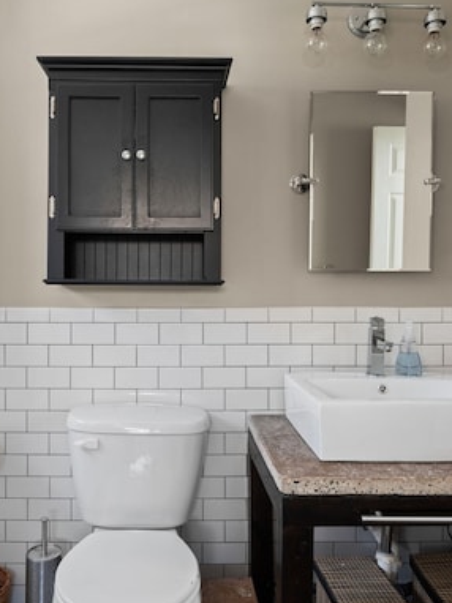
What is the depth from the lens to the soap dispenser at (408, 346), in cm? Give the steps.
Edges: (408, 322), (408, 376)
Actual span across the line of sight: about 19.6 cm
Apparent span = 376 - 322 = 54 px
Focal length: about 510 px
Depth = focal length * actual span / apparent span = 510 * 19.6 / 54 = 185.1 cm
